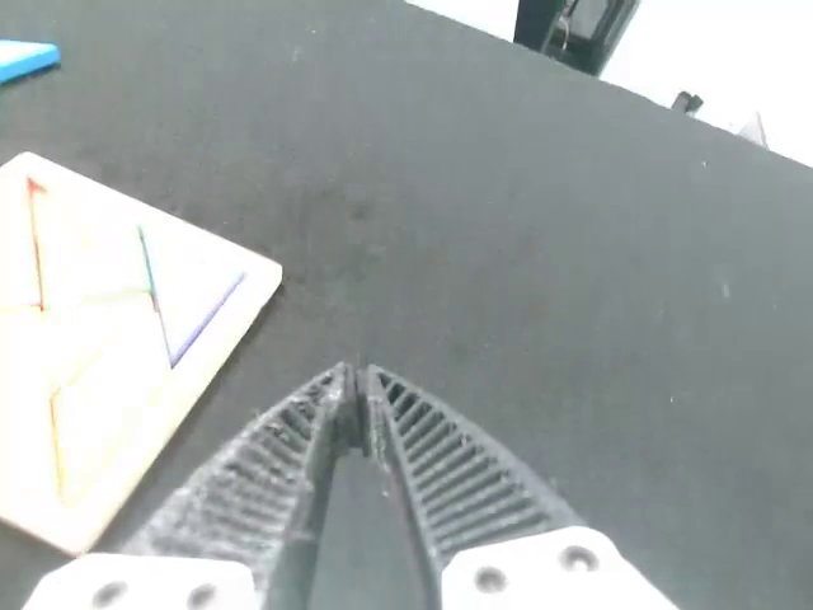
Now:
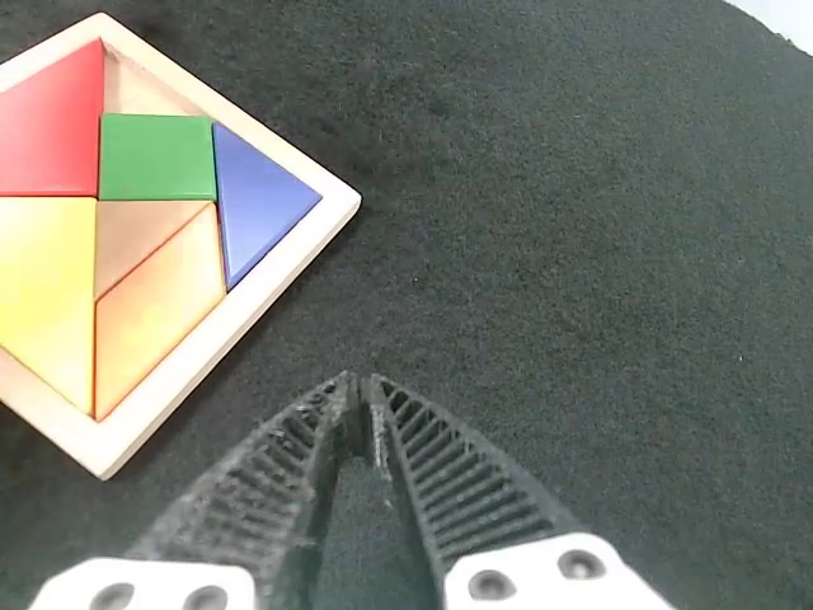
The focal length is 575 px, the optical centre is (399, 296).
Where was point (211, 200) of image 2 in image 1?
[146, 292]
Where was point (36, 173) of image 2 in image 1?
out of view
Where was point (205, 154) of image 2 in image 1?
[136, 254]
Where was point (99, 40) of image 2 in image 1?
[28, 173]
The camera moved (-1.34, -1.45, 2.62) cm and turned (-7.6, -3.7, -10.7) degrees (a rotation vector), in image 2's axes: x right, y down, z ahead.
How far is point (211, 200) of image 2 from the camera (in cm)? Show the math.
Same point in image 1: (146, 292)
Lens distortion: small
Without the rotation = (146, 292) rotated by (7.6, 3.7, 10.7) degrees = (198, 173)
Disparity in y = 173 − 200 = -27 px
Pixels from centre = 173 − 296 = -123 px
Depth = (focal length × move down − pixels from centre × move ahead) ÷ disparity = (575 × (-1.45) − (-123) × 2.62) ÷ (-27) = (-833.75 − (-322.26)) ÷ (-27) = -511.49 ÷ (-27) = 18.9 cm
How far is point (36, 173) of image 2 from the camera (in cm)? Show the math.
Same point in image 1: out of view, so can't triangulate
Depth by eye ≈ 18.1 cm
